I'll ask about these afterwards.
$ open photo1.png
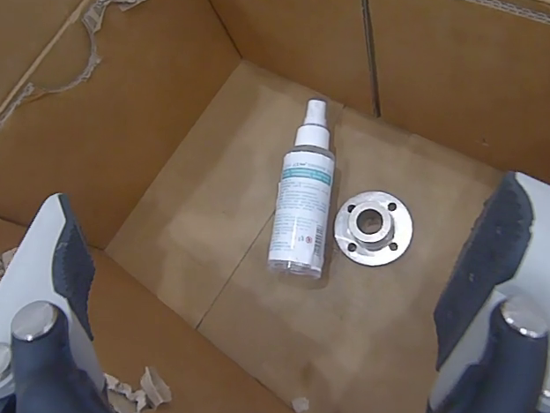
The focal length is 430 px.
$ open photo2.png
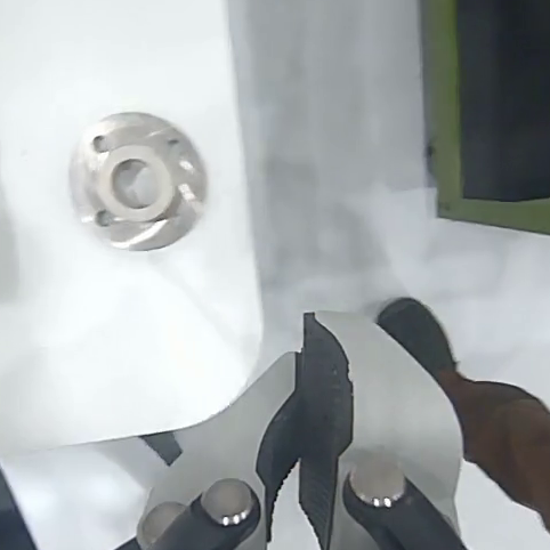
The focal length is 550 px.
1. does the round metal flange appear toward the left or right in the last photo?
left
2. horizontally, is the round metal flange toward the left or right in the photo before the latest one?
right
